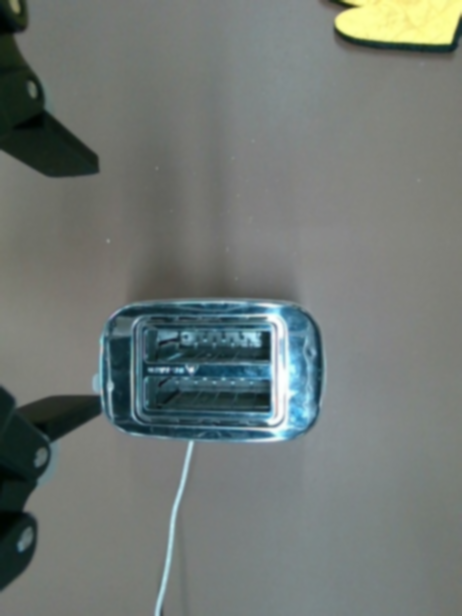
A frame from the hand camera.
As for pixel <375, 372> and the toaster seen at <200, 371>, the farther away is pixel <375, 372>.
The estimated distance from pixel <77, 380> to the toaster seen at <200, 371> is 29.8 cm.
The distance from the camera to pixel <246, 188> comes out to 58.3 cm.
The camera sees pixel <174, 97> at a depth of 59.7 cm.
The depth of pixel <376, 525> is 55.2 cm.
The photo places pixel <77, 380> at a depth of 60.6 cm.
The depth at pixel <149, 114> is 60.1 cm.
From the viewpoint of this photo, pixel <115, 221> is 60.5 cm away.
